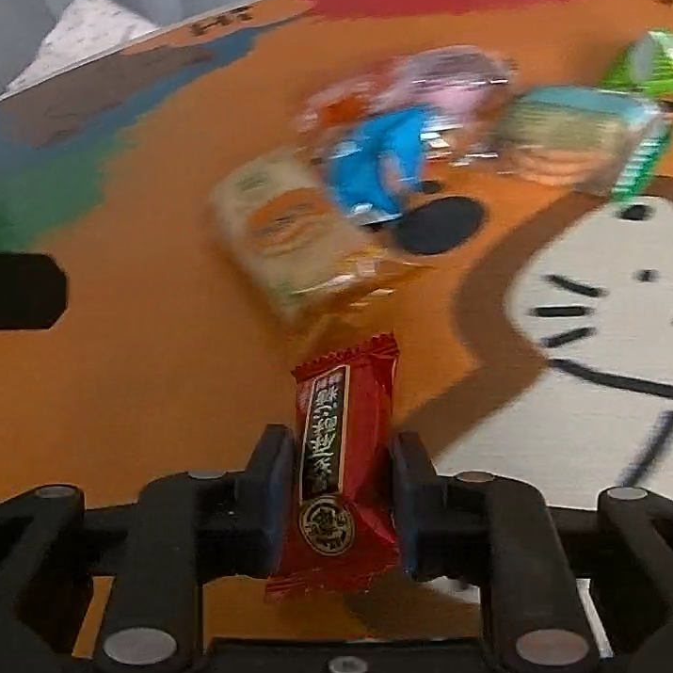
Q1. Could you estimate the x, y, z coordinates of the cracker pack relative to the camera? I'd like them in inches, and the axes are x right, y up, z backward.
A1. [-0.6, 0.5, -8.4]

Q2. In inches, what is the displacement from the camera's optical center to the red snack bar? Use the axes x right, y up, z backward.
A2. [0.0, -1.3, -4.8]

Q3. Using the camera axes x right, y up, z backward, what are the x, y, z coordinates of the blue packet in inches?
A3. [0.5, 1.5, -9.2]

